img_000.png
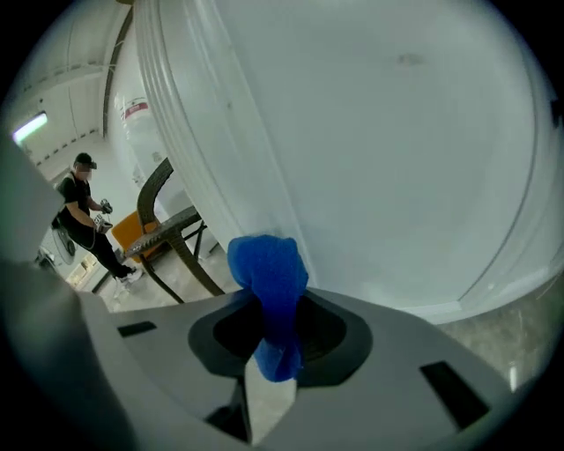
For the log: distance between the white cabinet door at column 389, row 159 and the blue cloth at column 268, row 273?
91 mm
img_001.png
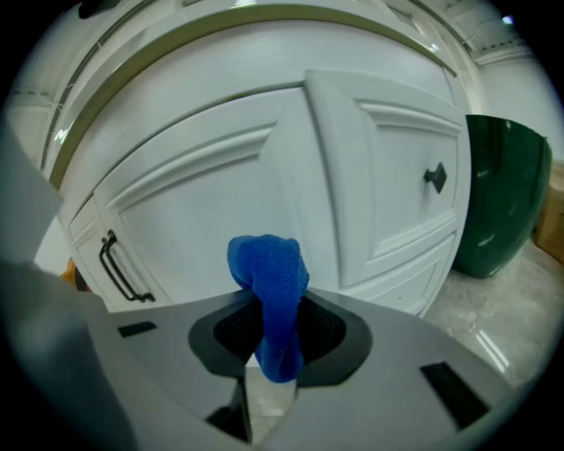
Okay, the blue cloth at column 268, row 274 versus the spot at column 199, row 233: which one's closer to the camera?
The blue cloth at column 268, row 274
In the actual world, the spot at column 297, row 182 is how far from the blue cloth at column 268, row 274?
76 mm
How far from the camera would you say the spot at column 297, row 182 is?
110 mm
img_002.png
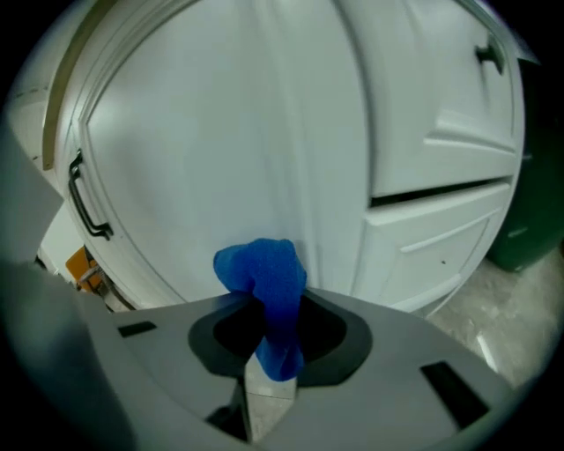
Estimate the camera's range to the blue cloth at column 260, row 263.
80 mm
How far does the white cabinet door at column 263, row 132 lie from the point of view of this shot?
60 mm
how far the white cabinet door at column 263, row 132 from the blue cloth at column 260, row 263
74 mm
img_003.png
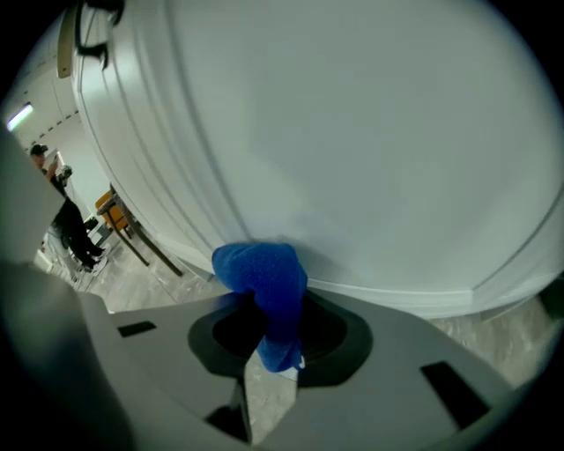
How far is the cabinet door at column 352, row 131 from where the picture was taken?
29 mm
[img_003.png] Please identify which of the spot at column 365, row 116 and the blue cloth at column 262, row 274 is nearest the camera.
The spot at column 365, row 116
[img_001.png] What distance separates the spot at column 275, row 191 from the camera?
111 mm
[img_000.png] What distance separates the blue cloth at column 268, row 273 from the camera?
79 mm
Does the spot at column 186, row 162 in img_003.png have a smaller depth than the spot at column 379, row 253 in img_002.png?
Yes
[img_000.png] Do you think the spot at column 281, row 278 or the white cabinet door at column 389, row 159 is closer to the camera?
The white cabinet door at column 389, row 159
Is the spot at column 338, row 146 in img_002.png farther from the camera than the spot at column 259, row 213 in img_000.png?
No
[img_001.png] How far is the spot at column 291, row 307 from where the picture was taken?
72 mm
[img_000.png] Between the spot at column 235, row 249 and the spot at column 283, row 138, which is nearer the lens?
The spot at column 283, row 138
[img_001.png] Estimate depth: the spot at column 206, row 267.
132 mm
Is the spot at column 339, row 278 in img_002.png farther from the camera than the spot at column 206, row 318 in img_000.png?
Yes
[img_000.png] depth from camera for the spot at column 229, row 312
62 mm
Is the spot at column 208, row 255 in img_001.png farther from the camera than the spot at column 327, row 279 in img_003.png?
Yes
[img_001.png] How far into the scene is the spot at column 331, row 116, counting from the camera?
86 mm
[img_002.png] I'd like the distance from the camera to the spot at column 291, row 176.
70 mm
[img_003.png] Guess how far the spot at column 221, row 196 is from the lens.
69 mm
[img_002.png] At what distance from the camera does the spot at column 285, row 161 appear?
67 mm
